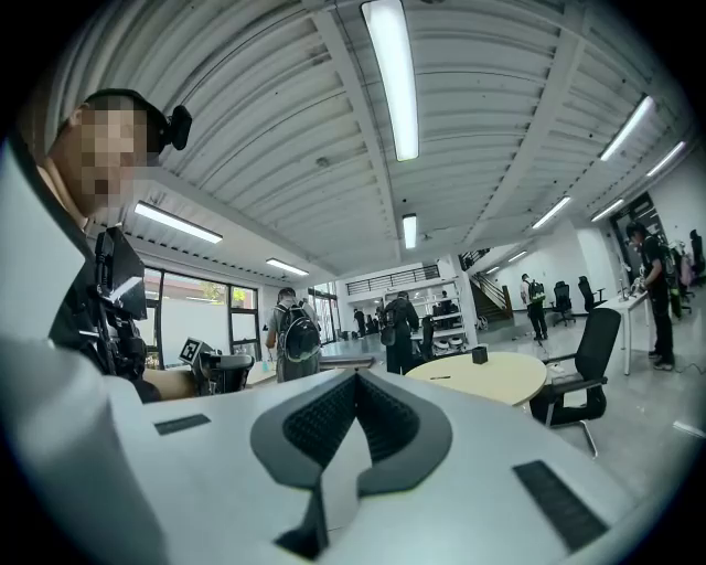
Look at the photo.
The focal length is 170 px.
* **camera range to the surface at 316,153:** 140.5 cm
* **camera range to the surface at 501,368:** 85.4 cm
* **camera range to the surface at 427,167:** 170.1 cm
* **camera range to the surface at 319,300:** 621.8 cm
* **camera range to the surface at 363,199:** 219.7 cm
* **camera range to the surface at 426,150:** 146.3 cm
